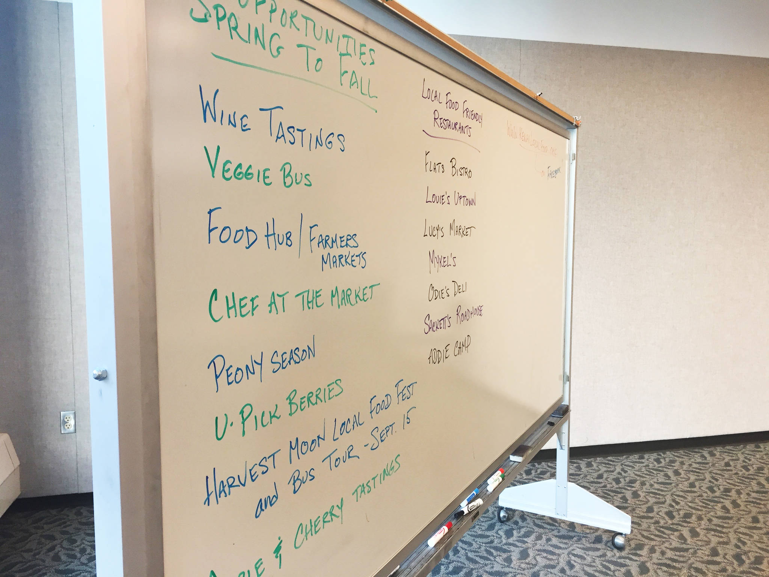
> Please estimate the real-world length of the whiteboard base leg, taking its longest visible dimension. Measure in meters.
0.6 metres
